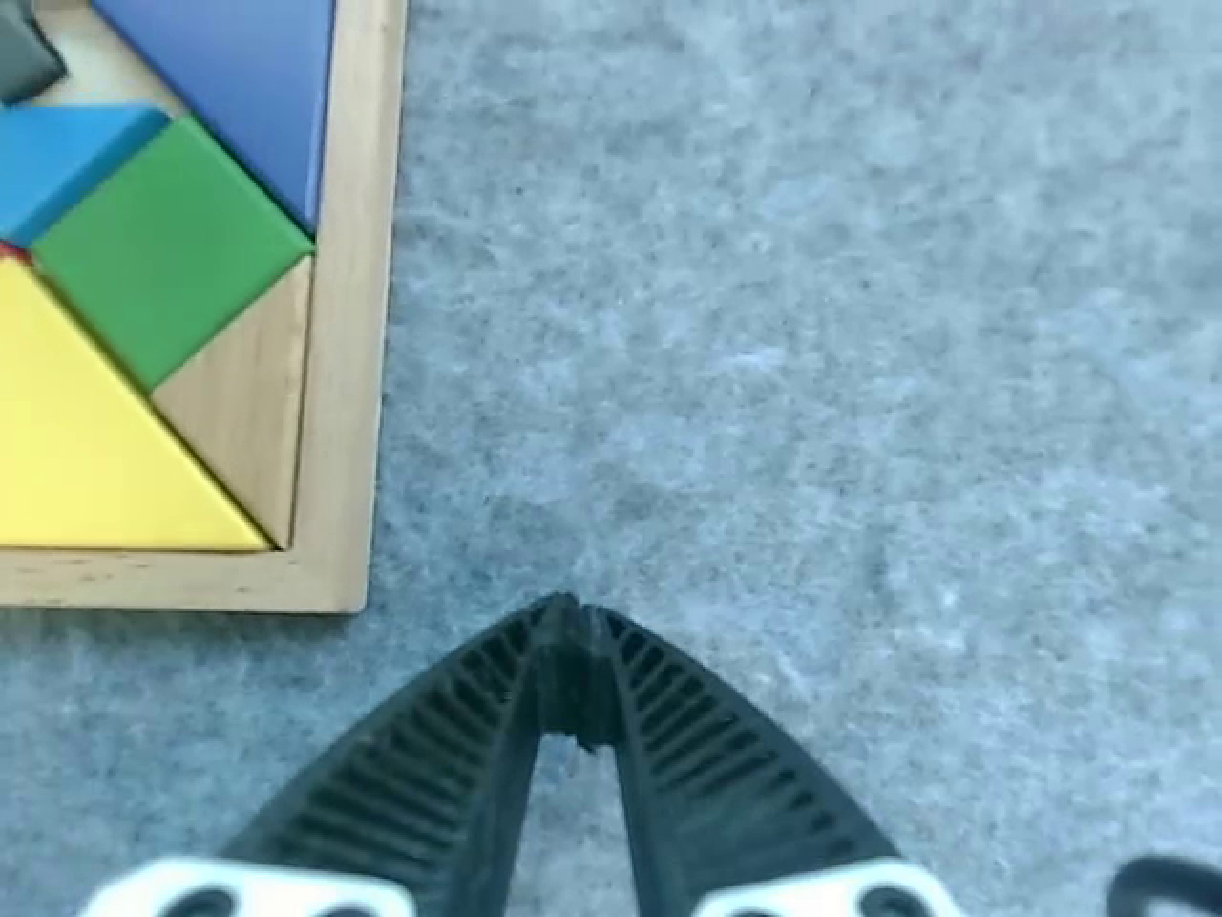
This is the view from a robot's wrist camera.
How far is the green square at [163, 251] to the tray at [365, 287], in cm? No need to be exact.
Straight line: 3 cm.
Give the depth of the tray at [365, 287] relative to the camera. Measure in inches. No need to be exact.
Maybe 6 in.
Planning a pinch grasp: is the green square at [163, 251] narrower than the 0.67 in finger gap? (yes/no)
no
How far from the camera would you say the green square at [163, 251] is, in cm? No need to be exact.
It's 14 cm away.
